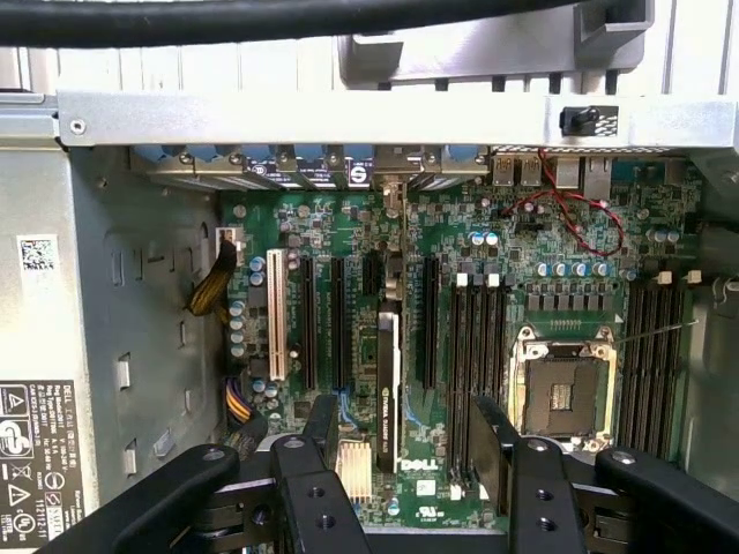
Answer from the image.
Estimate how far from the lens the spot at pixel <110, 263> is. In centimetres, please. 17.5cm
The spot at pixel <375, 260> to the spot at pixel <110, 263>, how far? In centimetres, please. 16.3cm
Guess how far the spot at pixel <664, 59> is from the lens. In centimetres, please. 31.3cm
